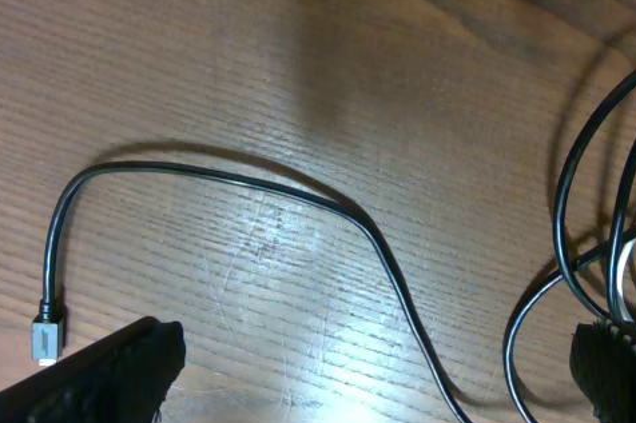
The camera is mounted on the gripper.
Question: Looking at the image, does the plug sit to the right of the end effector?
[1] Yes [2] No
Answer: [2] No

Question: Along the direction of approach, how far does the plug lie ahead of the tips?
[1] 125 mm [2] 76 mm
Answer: [2] 76 mm

